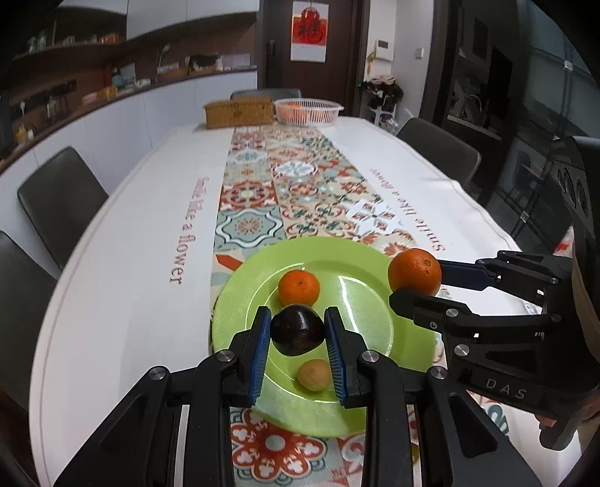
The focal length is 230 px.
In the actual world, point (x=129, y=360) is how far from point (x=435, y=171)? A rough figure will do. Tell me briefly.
About 30 inches apart.
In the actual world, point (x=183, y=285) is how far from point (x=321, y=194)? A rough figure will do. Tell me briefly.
About 11 inches apart.
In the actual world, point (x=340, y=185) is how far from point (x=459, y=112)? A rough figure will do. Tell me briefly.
About 106 inches apart.
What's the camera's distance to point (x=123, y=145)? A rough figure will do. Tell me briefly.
I'd say 39 inches.
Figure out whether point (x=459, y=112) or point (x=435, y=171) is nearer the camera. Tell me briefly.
Closer: point (x=435, y=171)
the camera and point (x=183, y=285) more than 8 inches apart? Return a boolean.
true
